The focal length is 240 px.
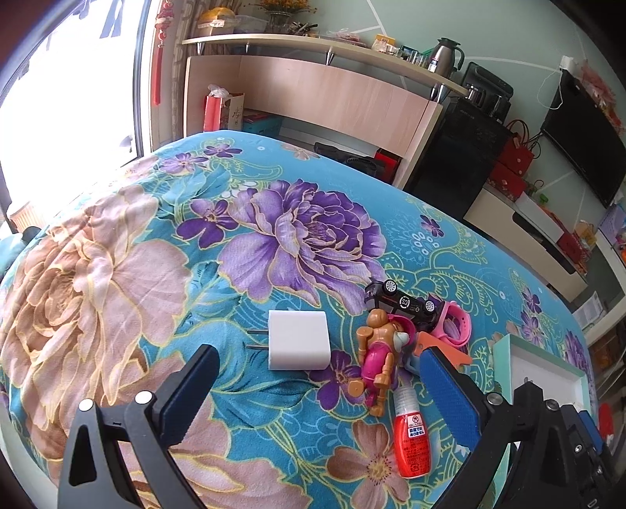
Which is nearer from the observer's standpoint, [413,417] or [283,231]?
[413,417]

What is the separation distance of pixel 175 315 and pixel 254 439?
11.0 centimetres

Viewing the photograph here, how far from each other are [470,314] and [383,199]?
214mm

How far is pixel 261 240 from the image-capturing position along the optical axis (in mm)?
238

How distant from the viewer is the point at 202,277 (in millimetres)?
195

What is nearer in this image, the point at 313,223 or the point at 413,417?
the point at 413,417

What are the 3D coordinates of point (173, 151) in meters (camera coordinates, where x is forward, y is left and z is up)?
(0.316, 0.248, 0.214)

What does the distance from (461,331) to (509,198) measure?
1.423 m

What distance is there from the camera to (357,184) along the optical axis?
1.200ft

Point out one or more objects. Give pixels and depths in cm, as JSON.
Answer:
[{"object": "floral bedspread", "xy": [117, 274], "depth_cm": 16.6}, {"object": "white charger", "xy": [299, 340], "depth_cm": 15.8}]

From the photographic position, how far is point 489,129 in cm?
75.3

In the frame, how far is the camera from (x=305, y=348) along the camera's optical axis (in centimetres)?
15.5

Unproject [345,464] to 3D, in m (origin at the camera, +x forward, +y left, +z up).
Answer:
(0.127, -0.019, -0.129)

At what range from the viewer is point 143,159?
0.281m

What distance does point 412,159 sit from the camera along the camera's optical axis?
32.70 inches

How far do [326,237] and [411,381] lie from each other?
17.5 centimetres

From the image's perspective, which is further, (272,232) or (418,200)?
(418,200)

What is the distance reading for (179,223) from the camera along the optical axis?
0.220 metres
